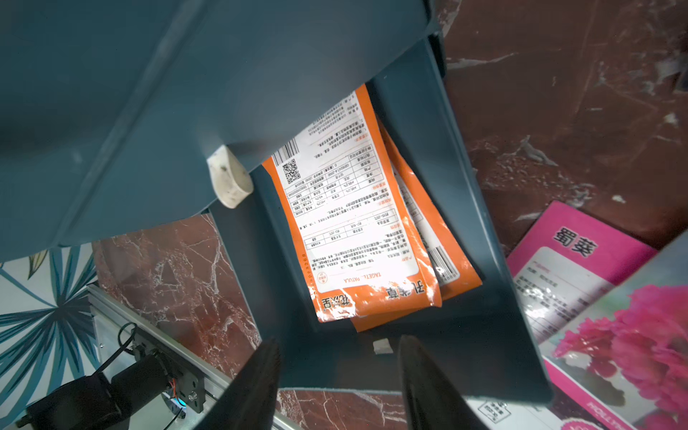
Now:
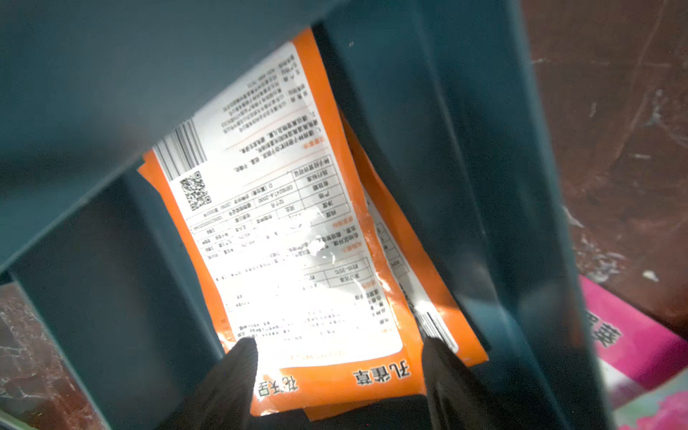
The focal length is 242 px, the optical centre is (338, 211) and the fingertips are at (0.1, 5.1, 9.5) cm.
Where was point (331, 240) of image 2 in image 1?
[371, 198]
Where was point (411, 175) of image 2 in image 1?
[423, 154]
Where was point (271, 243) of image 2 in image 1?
[335, 201]
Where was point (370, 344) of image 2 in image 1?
[396, 268]
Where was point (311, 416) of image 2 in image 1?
[358, 327]
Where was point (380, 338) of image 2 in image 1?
[403, 264]
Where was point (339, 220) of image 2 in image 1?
[377, 184]
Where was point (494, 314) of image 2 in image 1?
[485, 250]
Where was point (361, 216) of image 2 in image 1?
[390, 181]
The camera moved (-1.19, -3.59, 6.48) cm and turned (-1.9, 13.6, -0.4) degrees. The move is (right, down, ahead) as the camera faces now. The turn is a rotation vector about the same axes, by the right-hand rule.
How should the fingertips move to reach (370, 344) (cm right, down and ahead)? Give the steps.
Same point in image 1: (396, 268)
Lens distortion: small
Without the rotation = (396, 268) rotated by (1.9, -13.6, 0.4) degrees = (337, 258)
Shift in y = 258 - 344 = -86 px
Pixels from centre = 258 - 211 = 47 px
Depth = (focal length × move down - pixels from centre × move ahead) / shift = (242 × (-3.59) - 47 × 6.48) / (-86) = (-868.78 - 304.56) / (-86) = -1173.34 / (-86) = 13.6 cm
Right of the camera ≈ 1.8 cm
Down from the camera ≈ 6.9 cm
Offset = (right, down, depth) - fingertips = (1.8, 6.9, 13.6) - (0.1, 5.1, 9.5) = (1.7, 1.8, 4.1) cm
Between the fingers? no
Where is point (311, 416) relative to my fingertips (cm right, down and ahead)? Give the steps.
Same point in image 1: (358, 327)
Lens distortion: small
Without the rotation = (358, 327) rotated by (1.9, -13.6, 0.4) degrees = (300, 318)
Shift in y = 318 - 416 = -98 px
Pixels from centre = 318 - 211 = 107 px
Depth = (focal length × move down - pixels from centre × move ahead) / shift = (242 × (-3.59) - 107 × 6.48) / (-98) = (-868.78 - 693.36) / (-98) = -1562.14 / (-98) = 15.9 cm
Right of the camera ≈ -1.7 cm
Down from the camera ≈ 12.6 cm
Offset = (right, down, depth) - fingertips = (-1.7, 12.6, 15.9) - (0.1, 5.1, 9.5) = (-1.8, 7.5, 6.4) cm
Between the fingers? no
